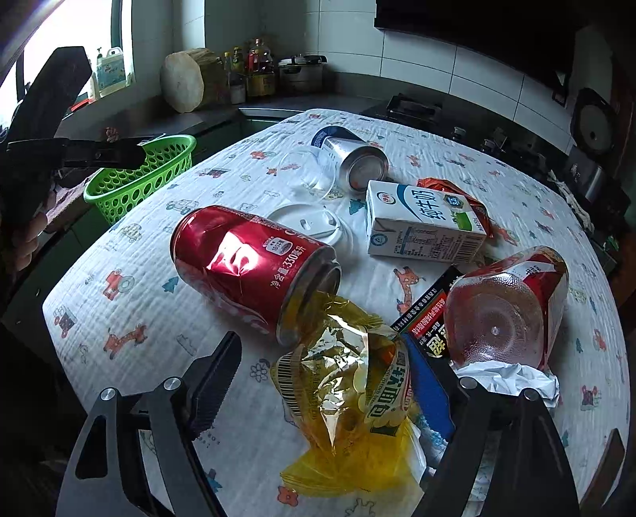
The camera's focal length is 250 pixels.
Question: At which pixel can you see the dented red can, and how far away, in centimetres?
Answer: column 247, row 262, 13 cm

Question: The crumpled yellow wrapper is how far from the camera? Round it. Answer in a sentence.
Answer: The crumpled yellow wrapper sits about 9 cm away.

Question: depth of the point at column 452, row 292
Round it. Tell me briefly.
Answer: About 12 cm.

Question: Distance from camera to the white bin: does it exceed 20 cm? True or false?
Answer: I don't see a white bin.

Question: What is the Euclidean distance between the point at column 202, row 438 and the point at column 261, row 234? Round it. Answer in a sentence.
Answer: My estimate is 13 cm.

